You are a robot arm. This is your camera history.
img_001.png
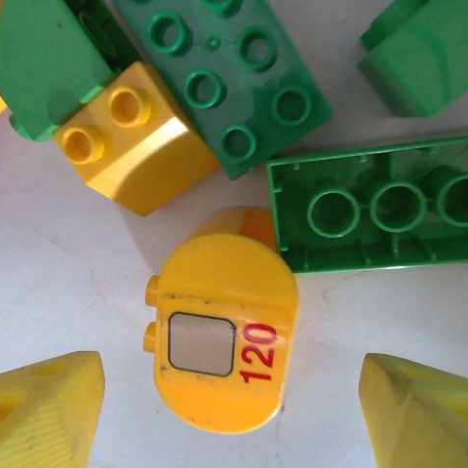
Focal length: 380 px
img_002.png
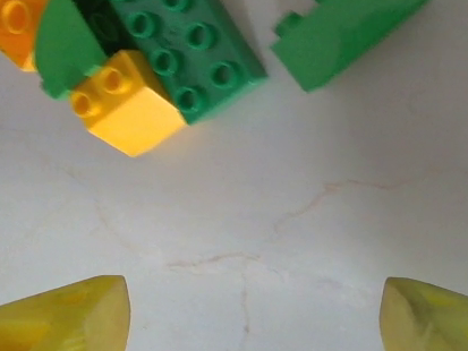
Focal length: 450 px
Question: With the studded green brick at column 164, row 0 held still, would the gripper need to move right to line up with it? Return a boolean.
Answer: False

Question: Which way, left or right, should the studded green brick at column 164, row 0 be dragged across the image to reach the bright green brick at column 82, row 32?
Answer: left

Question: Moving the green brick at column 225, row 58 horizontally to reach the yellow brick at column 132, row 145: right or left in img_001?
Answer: left

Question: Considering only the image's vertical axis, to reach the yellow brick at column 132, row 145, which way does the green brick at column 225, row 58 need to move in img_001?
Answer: down

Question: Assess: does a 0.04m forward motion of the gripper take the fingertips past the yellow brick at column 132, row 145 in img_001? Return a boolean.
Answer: True

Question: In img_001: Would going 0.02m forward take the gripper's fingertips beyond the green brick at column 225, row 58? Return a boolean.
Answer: False

